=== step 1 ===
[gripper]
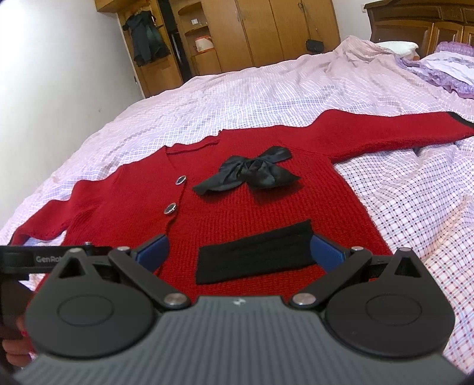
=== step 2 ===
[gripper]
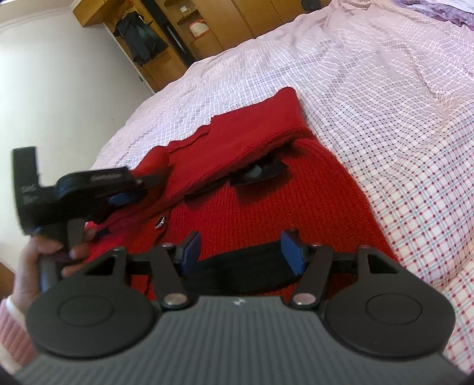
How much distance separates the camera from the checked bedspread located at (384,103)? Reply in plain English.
It's roughly 0.21 m from the lens.

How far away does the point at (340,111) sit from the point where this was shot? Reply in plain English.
0.24 m.

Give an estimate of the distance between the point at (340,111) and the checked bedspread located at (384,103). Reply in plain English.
Roughly 0.06 m in a straight line.

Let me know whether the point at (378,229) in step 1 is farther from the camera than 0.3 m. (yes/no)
No.

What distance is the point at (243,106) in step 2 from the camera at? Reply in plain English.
0.40 m or so.

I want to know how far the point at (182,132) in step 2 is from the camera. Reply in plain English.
I'd say 0.49 m.

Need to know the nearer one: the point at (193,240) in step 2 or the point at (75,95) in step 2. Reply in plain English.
The point at (193,240) in step 2 is nearer.

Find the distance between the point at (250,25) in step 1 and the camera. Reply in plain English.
About 2.19 m from the camera.

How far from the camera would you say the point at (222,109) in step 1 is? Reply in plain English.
0.61 m or so.

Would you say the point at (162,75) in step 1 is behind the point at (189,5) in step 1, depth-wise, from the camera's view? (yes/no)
Yes.

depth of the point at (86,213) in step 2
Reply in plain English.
I'd estimate 0.20 m.

